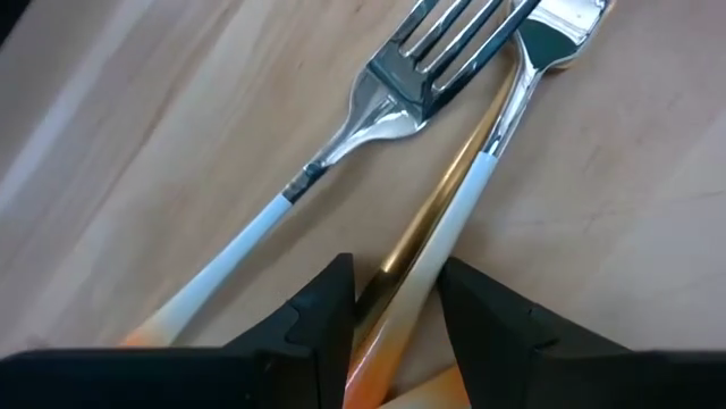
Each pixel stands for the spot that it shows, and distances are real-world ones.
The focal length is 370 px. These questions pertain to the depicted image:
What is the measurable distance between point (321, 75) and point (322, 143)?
0.062 feet

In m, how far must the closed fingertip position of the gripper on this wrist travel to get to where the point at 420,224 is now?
0.018

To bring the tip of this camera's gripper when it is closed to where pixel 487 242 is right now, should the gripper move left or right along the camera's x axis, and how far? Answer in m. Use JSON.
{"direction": "right", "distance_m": 0.025}

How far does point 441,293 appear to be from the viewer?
0.103 m

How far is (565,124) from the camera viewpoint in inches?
4.06

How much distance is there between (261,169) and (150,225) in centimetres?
3.6

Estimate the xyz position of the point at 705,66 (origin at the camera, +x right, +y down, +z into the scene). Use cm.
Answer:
(9.4, -3.9, 10.1)

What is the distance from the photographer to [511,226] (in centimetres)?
10.5

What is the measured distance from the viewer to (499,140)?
0.096 m

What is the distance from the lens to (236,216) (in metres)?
0.105

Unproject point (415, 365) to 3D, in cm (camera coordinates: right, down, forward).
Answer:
(1.4, 4.4, 10.4)

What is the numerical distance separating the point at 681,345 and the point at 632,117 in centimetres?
6.8

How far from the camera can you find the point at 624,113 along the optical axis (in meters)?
0.102

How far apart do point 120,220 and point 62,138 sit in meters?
0.029

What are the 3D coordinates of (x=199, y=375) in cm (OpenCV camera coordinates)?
(-1.6, 1.6, 3.5)

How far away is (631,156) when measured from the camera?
10.3cm

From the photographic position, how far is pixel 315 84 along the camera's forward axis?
102 mm

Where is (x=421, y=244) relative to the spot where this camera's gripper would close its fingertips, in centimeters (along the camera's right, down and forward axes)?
(0.5, -0.9, -0.9)

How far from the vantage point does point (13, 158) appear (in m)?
0.106

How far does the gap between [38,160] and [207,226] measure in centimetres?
5.3

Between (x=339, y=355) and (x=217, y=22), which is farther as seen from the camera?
(x=217, y=22)

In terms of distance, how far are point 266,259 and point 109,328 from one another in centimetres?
5.2

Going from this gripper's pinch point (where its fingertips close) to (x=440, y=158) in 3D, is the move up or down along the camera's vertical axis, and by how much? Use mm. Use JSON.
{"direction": "up", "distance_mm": 33}

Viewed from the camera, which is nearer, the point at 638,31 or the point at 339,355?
the point at 339,355
